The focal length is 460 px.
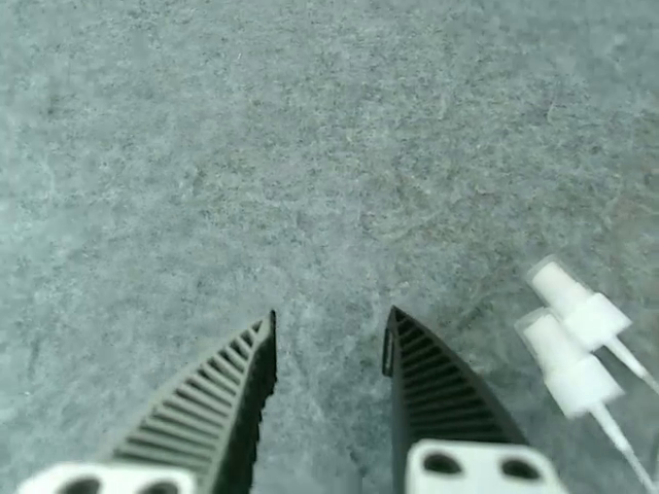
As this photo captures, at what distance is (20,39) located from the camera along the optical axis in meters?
0.245

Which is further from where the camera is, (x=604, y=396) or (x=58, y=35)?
(x=58, y=35)

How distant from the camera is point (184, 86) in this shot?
22.9 cm

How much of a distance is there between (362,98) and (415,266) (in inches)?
3.46

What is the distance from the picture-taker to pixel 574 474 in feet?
0.534

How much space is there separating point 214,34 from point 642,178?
0.215 meters

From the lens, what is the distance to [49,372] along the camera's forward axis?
0.181m

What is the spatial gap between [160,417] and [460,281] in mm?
133

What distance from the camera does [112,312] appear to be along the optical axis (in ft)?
0.618

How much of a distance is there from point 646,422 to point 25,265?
0.827ft

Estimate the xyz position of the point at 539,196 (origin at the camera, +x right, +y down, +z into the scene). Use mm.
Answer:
(91, -24, 201)

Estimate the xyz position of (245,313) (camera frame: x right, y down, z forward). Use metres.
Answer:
(-0.034, 0.025, 0.187)

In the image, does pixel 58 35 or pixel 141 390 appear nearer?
pixel 141 390

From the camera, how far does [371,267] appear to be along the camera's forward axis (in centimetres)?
19.2

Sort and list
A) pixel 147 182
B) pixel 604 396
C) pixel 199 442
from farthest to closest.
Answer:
1. pixel 147 182
2. pixel 604 396
3. pixel 199 442

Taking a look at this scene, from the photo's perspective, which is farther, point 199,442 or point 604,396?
point 604,396

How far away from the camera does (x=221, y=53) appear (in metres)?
0.236

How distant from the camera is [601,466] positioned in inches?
6.44

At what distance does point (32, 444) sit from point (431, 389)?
15.7cm

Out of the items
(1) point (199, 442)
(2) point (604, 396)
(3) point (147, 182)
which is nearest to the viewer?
(1) point (199, 442)

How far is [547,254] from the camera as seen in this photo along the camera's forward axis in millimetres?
191

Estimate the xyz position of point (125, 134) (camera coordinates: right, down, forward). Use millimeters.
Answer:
(-96, -55, 220)

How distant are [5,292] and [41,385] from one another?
1.75 inches
